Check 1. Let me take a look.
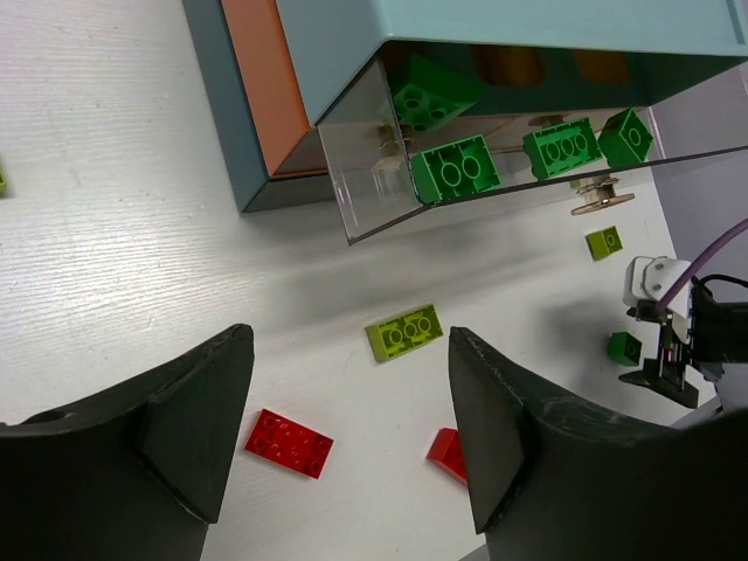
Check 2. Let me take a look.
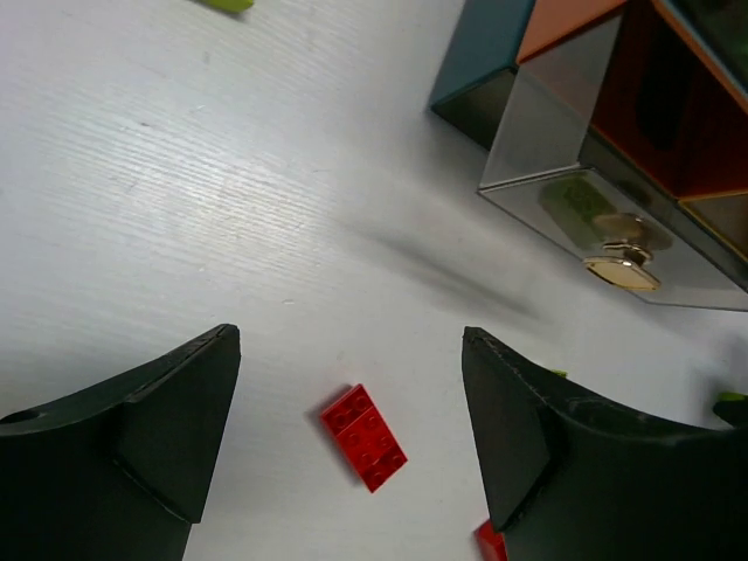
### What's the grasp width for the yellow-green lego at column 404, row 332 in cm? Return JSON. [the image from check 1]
{"estimate_cm": 3.4}

